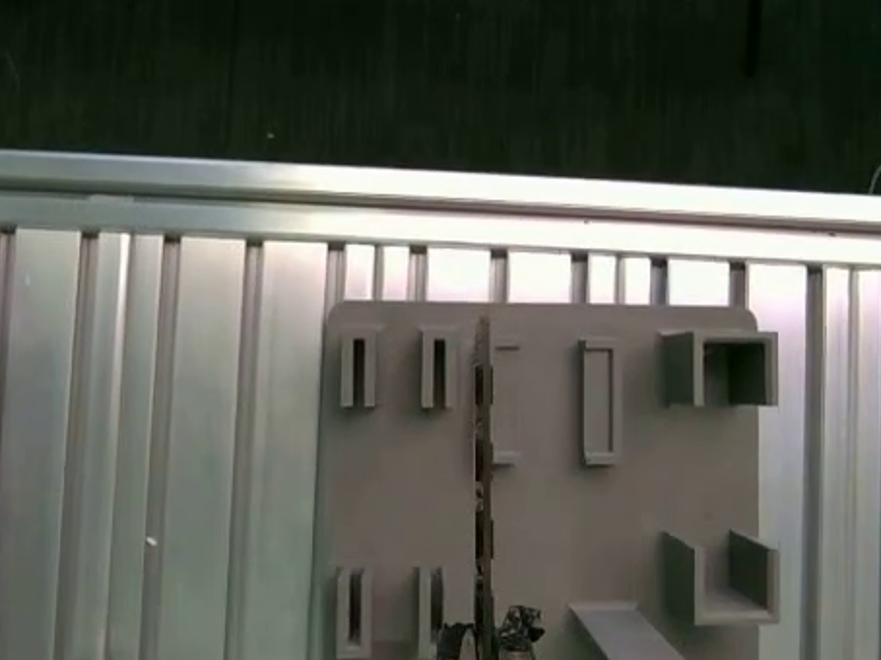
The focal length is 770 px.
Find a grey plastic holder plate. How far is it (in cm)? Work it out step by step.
Position in the image: (623, 404)
Endpoints: (321, 513), (757, 513)
Apparent span = 757 − 321 = 436 px
Real span ≈ 20.8 cm
Depth = focal length × real span ÷ apparent span = 770 × 20.8 ÷ 436 = 36.7 cm
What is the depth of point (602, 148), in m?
1.18
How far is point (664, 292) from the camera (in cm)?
38.0
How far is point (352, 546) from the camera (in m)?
0.36
